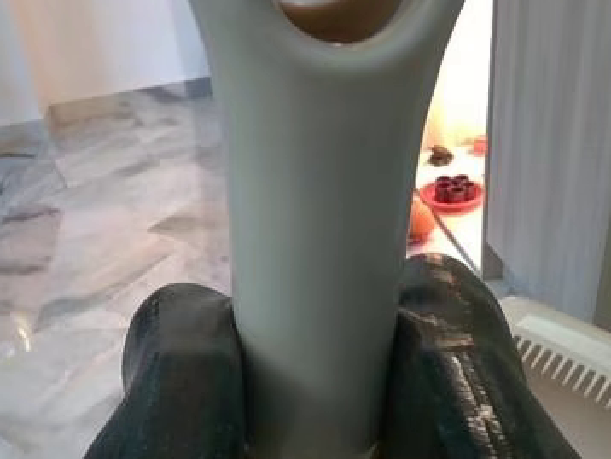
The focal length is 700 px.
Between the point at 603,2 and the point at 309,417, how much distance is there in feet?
3.12

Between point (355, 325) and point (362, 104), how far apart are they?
0.98 inches

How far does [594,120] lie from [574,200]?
5.28 inches

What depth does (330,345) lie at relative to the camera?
7.9 centimetres

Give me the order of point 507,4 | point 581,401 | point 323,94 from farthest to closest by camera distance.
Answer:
1. point 507,4
2. point 581,401
3. point 323,94

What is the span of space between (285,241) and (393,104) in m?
0.02

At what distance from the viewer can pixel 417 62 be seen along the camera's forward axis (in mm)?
67

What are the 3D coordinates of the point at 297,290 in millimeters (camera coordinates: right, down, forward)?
(-1, 7, 76)

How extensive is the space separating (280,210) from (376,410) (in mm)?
30

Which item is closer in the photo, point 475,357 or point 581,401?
point 475,357

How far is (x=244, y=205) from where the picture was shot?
0.08 m

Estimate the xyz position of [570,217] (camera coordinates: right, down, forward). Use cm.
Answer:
(39.0, -1.6, 106.1)

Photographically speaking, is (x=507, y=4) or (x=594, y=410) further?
(x=507, y=4)

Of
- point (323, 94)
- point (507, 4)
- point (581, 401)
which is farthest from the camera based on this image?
point (507, 4)

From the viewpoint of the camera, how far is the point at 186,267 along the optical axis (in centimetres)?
162.5

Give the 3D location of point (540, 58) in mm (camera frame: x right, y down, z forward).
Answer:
(347, -252, 1082)

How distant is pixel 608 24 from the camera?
2.963 ft

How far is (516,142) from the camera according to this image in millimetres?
1208

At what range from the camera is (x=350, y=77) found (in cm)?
6.4

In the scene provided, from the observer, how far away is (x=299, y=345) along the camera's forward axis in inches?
3.10

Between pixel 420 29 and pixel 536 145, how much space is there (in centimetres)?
112.6

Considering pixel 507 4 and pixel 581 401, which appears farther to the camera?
pixel 507 4

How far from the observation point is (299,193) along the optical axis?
71mm
